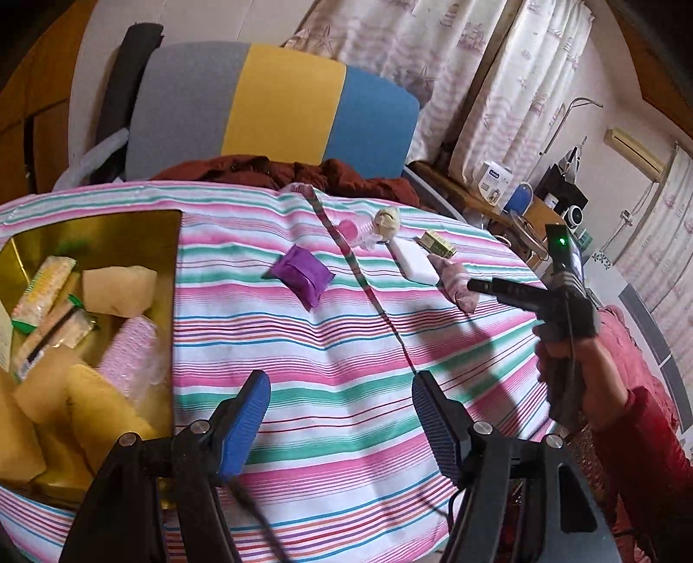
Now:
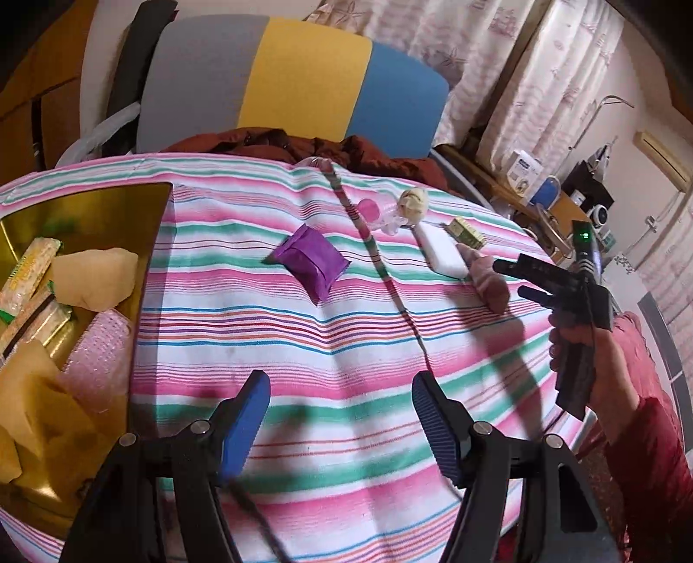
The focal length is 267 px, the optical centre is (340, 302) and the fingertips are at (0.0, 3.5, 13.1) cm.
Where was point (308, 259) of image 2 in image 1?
[301, 273]
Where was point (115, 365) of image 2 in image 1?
[147, 361]
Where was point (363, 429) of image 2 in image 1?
[356, 408]
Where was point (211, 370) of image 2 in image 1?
[227, 364]
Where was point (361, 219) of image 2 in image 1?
[342, 238]
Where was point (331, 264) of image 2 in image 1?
[319, 277]
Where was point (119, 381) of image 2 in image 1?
[151, 374]
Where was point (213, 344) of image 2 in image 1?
[227, 343]
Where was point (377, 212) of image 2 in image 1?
[355, 231]
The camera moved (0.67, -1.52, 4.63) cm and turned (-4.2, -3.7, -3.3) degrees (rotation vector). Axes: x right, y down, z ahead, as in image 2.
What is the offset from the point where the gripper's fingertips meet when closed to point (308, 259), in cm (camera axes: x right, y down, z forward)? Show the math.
Same point in image 1: (301, 273)
Lens distortion: too large to triangulate
Depth ≈ 22.6 cm
Right of the camera = (x - centre x) × depth / focal length = (308 - 340) × 22.6 / 267 = -2.7 cm
Down from the camera = (y - centre y) × depth / focal length = (259 - 302) × 22.6 / 267 = -3.6 cm
From the fingertips = (right, down, depth) - fingertips = (-2.7, -3.6, 22.6) - (0.0, 3.5, 13.1) = (-2.7, -7.1, 9.5) cm
Between the fingers? no
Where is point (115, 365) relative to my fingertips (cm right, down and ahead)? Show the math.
Same point in image 1: (147, 361)
Lens distortion: too large to triangulate
Depth ≈ 11.4 cm
Right of the camera ≈ -13.4 cm
Down from the camera ≈ 3.8 cm
From the fingertips = (right, down, depth) - fingertips = (-13.4, 3.8, 11.4) - (0.0, 3.5, 13.1) = (-13.4, 0.3, -1.7) cm
Between the fingers? no
